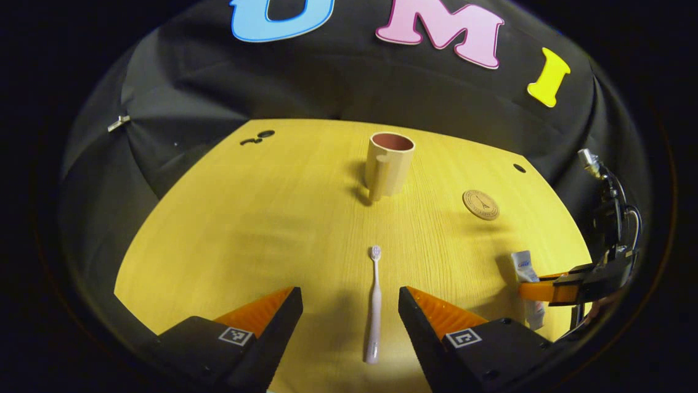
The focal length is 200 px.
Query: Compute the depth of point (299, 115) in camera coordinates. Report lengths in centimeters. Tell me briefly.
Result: Estimated at 57.8 centimetres.
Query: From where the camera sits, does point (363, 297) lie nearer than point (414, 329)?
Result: no
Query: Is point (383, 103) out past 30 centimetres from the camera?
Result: yes
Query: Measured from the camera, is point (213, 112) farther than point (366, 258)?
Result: yes
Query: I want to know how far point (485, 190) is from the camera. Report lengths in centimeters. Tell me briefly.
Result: Depth: 37.5 centimetres.
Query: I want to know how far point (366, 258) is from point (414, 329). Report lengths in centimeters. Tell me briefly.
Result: Best guess: 15.4 centimetres.
